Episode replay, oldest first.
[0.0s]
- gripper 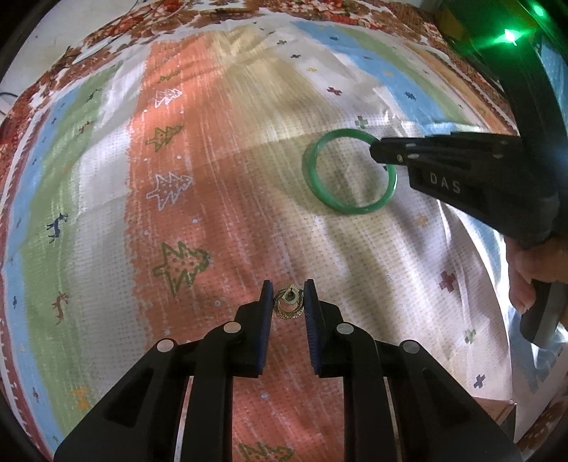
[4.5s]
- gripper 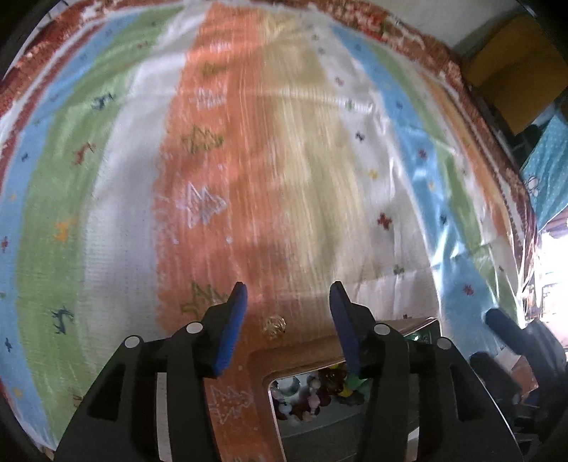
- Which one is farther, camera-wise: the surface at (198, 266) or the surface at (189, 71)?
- the surface at (189, 71)
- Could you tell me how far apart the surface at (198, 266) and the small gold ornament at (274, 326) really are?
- 76 millimeters
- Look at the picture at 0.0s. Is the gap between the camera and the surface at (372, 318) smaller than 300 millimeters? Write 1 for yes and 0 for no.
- 1
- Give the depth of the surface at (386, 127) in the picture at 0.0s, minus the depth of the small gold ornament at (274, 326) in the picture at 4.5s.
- 33 millimeters
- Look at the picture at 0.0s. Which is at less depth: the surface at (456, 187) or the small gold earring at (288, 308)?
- the surface at (456, 187)
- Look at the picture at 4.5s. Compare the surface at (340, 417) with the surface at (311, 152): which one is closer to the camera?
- the surface at (340, 417)
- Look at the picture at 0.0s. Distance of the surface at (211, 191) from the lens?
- 156 millimeters
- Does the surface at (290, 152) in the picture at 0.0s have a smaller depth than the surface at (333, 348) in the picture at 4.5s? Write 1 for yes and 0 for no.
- 0
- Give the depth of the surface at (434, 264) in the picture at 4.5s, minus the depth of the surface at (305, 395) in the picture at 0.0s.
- 126 millimeters
